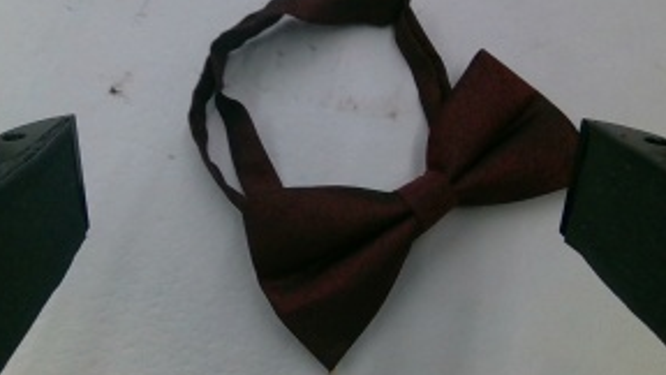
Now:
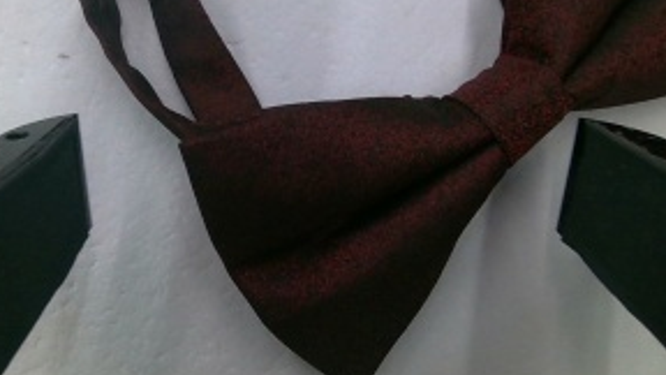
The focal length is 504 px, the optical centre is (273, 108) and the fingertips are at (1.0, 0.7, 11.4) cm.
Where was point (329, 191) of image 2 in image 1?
[319, 234]
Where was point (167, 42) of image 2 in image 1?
[234, 153]
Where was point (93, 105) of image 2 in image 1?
[186, 186]
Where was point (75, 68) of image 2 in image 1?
[177, 164]
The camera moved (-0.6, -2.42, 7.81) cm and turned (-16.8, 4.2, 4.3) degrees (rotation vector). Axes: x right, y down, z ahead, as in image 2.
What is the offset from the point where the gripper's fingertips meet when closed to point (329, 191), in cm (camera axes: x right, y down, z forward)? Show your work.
Same point in image 1: (319, 234)
Lens distortion: small
Without the rotation = (319, 234) rotated by (16.8, -4.2, -4.3) degrees = (284, 81)
Disparity in y = 81 - 191 = -110 px
Pixels from centre = 81 - 108 = -27 px
Depth = (focal length * move down - pixels from centre * move ahead) / disparity = (504 * (-2.42) - (-27) * 7.81) / (-110) = (-1219.68 - (-210.87)) / (-110) = -1008.81 / (-110) = 9.2 cm
Right of the camera = (x - centre x) * depth / focal length = (329 - 273) * 9.2 / 504 = 1.0 cm
Down from the camera = (y - centre y) * depth / focal length = (191 - 108) * 9.2 / 504 = 1.5 cm
From the fingertips = (right, down, depth) - fingertips = (1.0, 1.5, 9.2) - (1.0, 0.7, 11.4) = (0.0, 0.8, -2.2) cm
Would the fingertips close on that exact spot? yes
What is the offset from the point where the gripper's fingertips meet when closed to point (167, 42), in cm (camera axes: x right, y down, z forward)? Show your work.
Same point in image 1: (234, 153)
Lens distortion: small
Without the rotation = (234, 153) rotated by (16.8, -4.2, -4.3) degrees = (193, 8)
Disparity in y = 8 - 42 = -34 px
Pixels from centre = 8 - 108 = -100 px
Depth = (focal length * move down - pixels from centre * move ahead) / disparity = (504 * (-2.42) - (-100) * 7.81) / (-34) = (-1219.68 - (-781)) / (-34) = -438.68 / (-34) = 12.9 cm
Right of the camera = (x - centre x) * depth / focal length = (167 - 273) * 12.9 / 504 = -2.7 cm
Down from the camera = (y - centre y) * depth / focal length = (42 - 108) * 12.9 / 504 = -1.7 cm
From the fingertips = (right, down, depth) - fingertips = (-2.7, -1.7, 12.9) - (1.0, 0.7, 11.4) = (-3.7, -2.4, 1.5) cm
Would the fingertips close on that exact spot? no
